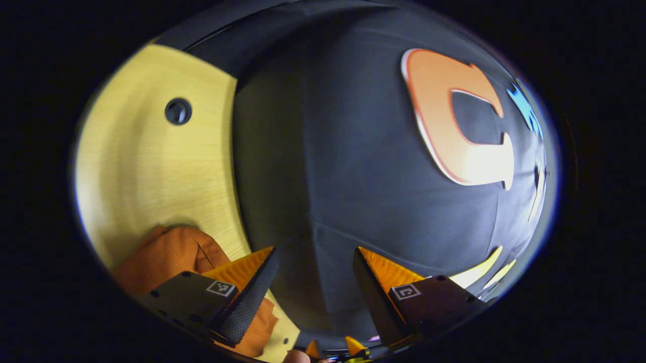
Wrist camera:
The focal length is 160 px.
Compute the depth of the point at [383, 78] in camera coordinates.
The camera is 16.3 cm from the point at [383, 78].

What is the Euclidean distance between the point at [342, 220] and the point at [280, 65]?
Close to 30.6 cm.

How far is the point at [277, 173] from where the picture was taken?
Roughly 22.7 cm from the viewpoint.

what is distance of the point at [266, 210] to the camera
I'd estimate 24.6 cm.

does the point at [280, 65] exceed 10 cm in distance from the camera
yes

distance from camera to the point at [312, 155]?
That's 20.8 cm.

